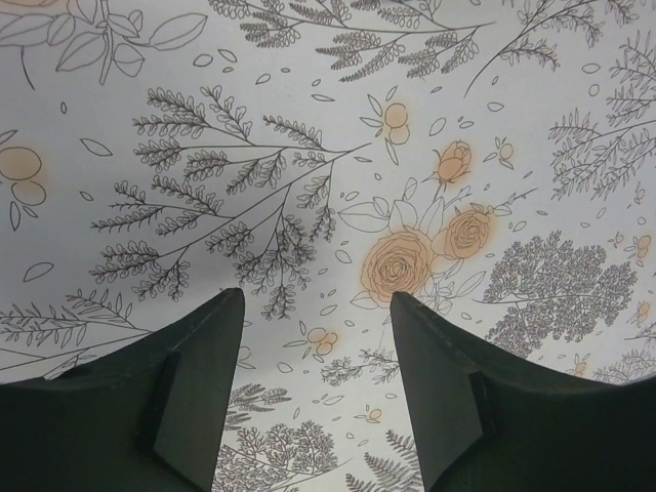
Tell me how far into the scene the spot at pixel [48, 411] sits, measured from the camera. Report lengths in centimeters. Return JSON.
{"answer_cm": 4.6}
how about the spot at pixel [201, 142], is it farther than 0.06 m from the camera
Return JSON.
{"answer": true}
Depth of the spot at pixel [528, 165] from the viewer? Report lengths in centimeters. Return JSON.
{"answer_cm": 20.1}
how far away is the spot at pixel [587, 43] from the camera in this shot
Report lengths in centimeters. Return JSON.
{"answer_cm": 18.5}
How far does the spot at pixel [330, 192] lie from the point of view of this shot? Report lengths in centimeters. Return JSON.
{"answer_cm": 17.1}
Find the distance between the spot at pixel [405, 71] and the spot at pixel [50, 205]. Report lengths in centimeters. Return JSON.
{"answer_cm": 14.3}
